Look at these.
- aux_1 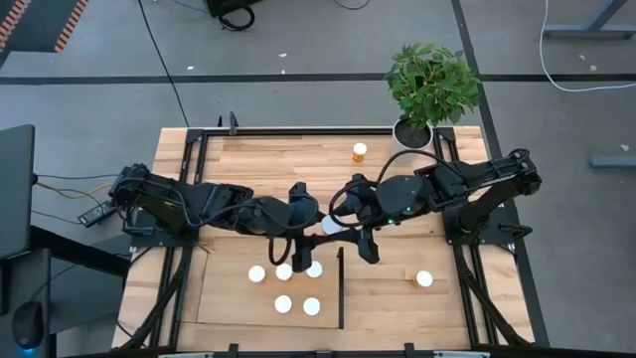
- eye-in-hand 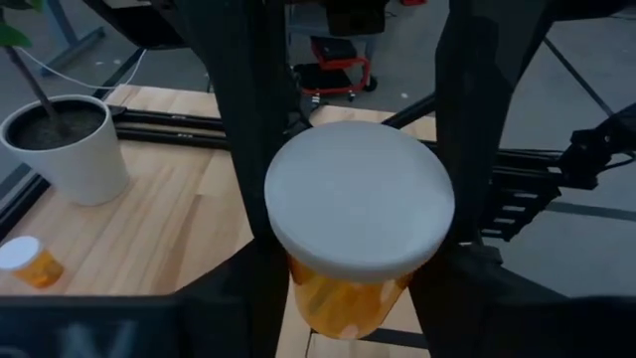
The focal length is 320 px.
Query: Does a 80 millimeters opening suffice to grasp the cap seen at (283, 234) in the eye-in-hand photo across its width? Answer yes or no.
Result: yes
